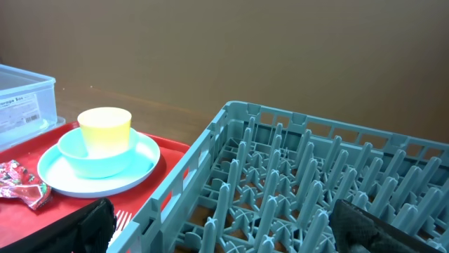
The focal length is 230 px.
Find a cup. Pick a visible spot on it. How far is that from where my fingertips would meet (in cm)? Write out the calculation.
Where the fingertips would meet: pixel (222, 209), depth ≈ 9.5 cm
Cup: pixel (105, 121), depth ≈ 36.4 cm
Ahead = object depth - fingertip depth = 36.4 - 9.5 = 26.9 cm
Right of the fingertips ≈ -18.8 cm
Down from the fingertips ≈ -4.1 cm
Distance = sqrt(ahead^2 + right^2 + down^2) = sqrt(26.9^2 + (-18.8)^2 + (-4.1)^2) = 33.1 cm
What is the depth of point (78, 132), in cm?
38.7
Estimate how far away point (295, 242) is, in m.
0.286
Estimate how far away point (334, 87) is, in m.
0.532
